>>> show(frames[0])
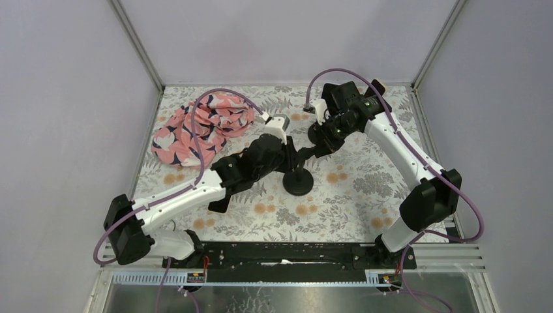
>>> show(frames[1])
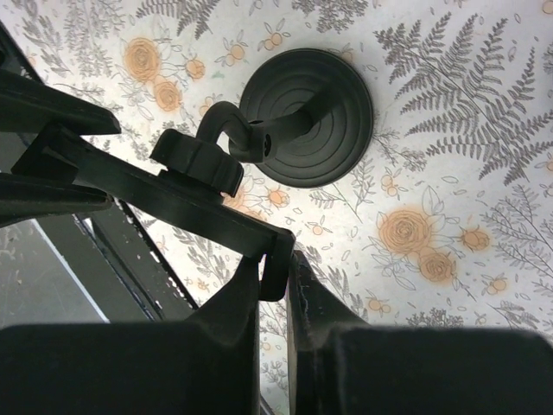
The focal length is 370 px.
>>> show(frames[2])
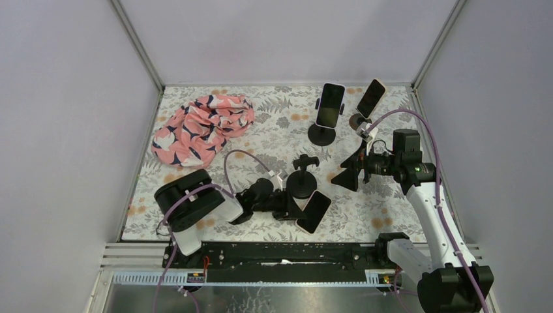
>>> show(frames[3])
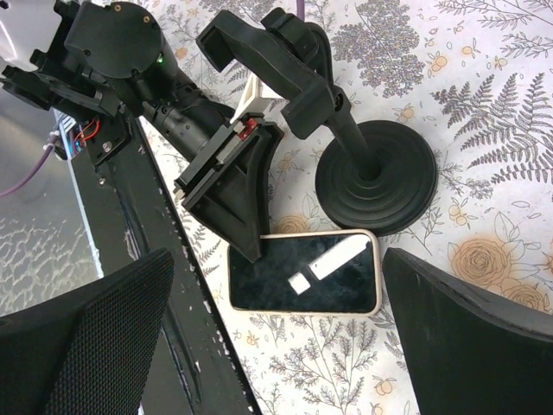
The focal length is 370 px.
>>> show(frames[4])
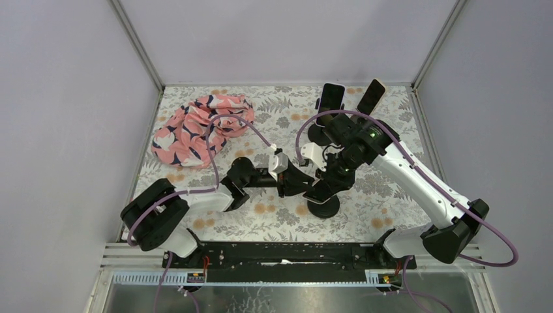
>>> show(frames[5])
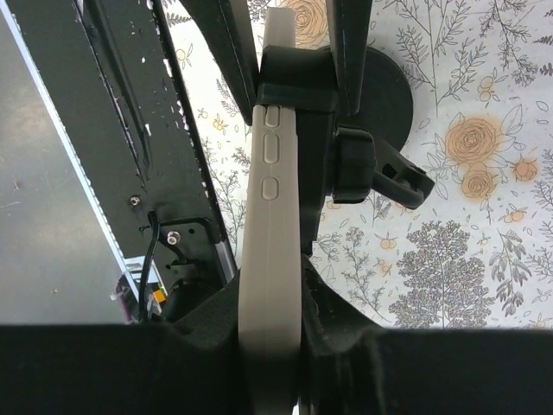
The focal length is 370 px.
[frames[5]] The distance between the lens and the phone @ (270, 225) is 0.081 meters.
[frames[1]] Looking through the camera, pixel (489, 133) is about 0.282 meters away.
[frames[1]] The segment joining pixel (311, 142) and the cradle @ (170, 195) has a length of 0.211 meters.
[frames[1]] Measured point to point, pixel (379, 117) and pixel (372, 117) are 0.006 meters apart.
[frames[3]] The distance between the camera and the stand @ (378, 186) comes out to 0.337 meters.
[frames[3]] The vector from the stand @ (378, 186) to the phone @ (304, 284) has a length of 0.111 meters.
